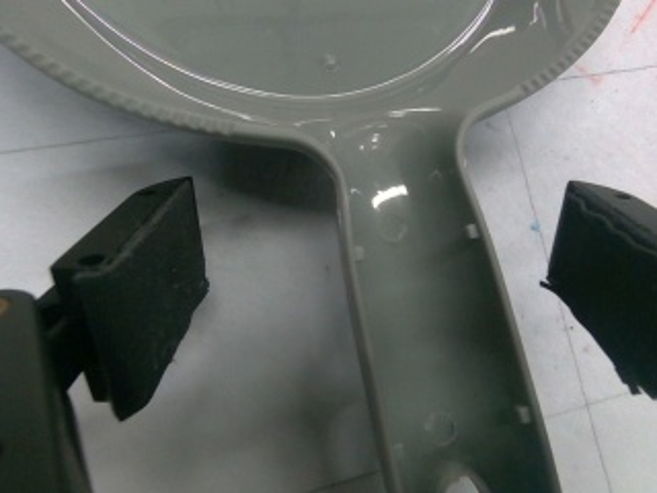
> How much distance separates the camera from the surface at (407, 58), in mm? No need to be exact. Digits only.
123
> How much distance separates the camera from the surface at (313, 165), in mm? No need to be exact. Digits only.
116
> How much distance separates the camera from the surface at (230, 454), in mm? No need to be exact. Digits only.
103
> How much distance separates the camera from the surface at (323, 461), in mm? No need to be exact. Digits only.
105
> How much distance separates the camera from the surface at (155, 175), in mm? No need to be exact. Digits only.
111
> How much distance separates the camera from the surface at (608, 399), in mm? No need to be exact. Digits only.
116
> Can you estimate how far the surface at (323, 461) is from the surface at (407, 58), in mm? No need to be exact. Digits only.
108
